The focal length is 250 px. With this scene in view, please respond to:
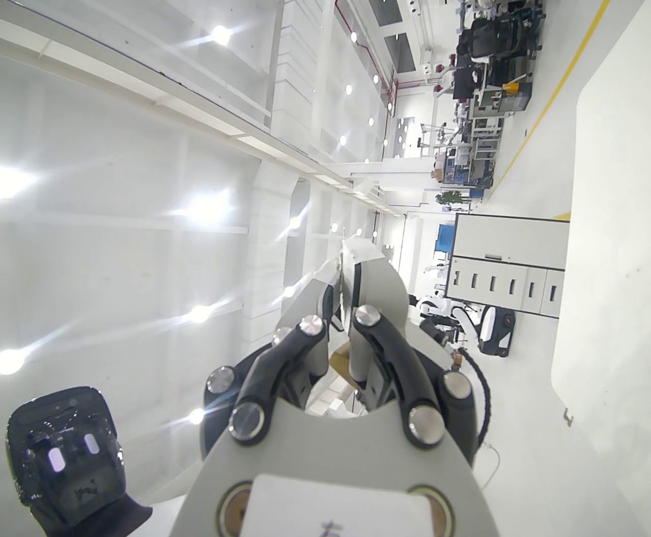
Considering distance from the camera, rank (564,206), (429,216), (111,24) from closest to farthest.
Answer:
(564,206) → (111,24) → (429,216)

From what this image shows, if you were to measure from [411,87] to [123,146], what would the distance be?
659.1cm

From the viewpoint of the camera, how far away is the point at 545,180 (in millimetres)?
2451

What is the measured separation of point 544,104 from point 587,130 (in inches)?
130.56

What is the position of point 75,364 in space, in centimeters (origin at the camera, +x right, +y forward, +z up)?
(-273.0, 235.1, -124.0)

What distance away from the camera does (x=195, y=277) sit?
131.68 inches

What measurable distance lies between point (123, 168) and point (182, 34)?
1772 millimetres

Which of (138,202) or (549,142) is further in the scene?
(138,202)

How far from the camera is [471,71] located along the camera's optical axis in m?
3.407

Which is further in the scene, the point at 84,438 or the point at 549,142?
the point at 549,142

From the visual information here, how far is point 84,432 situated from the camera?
13.73 inches

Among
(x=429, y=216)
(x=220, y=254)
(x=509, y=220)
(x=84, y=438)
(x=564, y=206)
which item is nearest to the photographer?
(x=84, y=438)

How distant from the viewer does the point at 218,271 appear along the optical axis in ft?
11.839

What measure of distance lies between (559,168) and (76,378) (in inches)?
209.91

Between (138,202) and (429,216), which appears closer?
(138,202)

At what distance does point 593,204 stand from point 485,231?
1.600 meters

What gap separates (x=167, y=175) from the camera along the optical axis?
295.2cm

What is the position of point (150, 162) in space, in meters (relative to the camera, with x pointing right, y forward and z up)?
(-2.118, 2.797, 1.053)

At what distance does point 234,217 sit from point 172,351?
2085mm

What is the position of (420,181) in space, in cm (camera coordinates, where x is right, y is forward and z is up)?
(205.5, 539.2, 153.8)

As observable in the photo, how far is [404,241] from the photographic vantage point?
6.515 metres

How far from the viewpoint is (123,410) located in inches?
107.60

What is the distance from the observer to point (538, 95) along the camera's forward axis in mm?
2896
